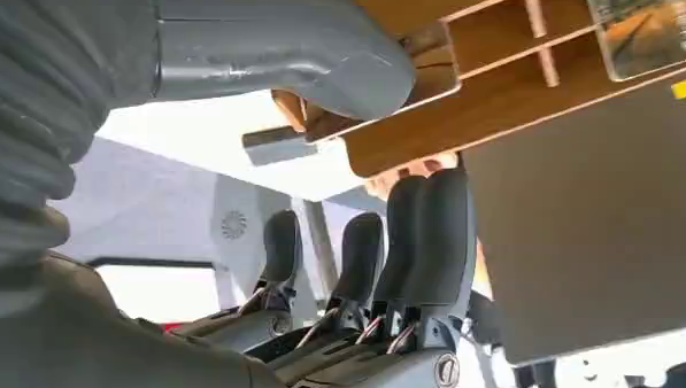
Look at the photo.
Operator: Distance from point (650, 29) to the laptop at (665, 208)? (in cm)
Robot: 14.4 centimeters
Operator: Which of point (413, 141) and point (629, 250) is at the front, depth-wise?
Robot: Point (413, 141).
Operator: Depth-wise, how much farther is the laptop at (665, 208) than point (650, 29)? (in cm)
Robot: Approximately 10.2 centimeters.
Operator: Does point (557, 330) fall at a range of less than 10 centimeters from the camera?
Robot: No.
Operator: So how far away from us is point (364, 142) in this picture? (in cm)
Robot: The depth is 24.1 centimeters.
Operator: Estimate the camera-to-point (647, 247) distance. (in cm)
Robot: 26.4 centimeters.
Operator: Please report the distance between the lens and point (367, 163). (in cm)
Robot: Roughly 23.7 centimeters from the viewpoint.
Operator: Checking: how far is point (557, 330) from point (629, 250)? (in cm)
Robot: I get 6.1 centimeters.
